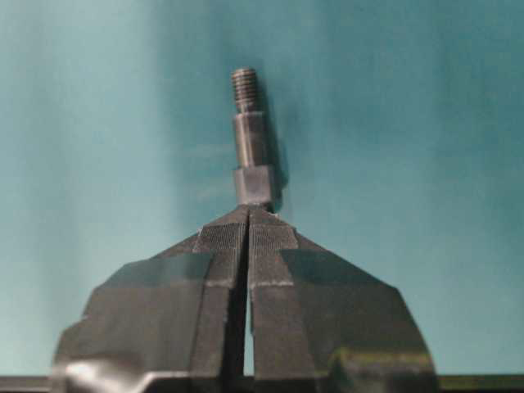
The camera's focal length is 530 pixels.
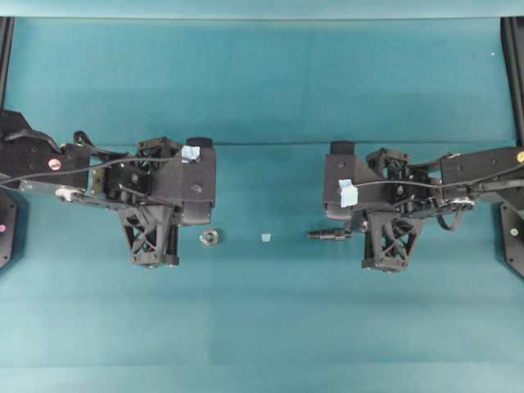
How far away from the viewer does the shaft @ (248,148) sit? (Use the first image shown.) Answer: 22.3 cm
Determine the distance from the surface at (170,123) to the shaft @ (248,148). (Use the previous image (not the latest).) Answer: 3.6 cm
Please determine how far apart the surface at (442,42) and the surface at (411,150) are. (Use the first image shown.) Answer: 4.5 cm
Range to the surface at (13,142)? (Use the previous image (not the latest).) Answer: 23.4 cm
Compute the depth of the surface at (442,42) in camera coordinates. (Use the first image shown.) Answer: 21.8 cm
